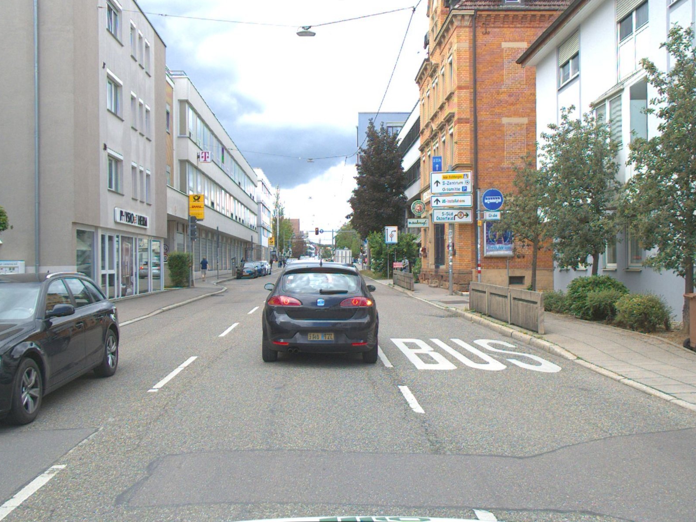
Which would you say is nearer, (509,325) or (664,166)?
(664,166)

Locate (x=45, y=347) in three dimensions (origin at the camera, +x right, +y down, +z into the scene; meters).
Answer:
(-3.30, 0.90, 7.61)

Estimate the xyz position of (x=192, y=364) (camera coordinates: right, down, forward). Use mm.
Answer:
(-2357, 1492, 10602)

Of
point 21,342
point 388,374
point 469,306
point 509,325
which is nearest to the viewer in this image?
point 21,342

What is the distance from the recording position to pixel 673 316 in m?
16.1

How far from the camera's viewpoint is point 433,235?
38343mm

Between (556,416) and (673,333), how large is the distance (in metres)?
7.11

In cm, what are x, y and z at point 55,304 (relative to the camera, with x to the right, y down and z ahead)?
(-427, 60, 1017)

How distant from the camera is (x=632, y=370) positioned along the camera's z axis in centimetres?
1001

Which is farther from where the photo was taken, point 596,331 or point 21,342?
point 596,331

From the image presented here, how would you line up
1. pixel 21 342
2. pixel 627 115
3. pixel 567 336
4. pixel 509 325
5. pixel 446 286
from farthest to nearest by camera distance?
pixel 446 286 > pixel 627 115 > pixel 509 325 > pixel 567 336 > pixel 21 342

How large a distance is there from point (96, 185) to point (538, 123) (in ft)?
52.1

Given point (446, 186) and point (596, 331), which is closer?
point (596, 331)

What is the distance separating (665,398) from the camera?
8222mm

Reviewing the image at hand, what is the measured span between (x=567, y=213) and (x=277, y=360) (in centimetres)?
913

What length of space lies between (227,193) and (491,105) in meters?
43.4

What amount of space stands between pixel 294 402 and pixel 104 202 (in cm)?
1902

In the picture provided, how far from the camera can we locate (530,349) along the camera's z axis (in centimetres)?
1270

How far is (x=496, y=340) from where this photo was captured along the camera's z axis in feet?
46.4

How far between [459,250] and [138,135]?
14399 millimetres

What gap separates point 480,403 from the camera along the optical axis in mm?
7692

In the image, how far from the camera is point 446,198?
29.9m

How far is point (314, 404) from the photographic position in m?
7.44
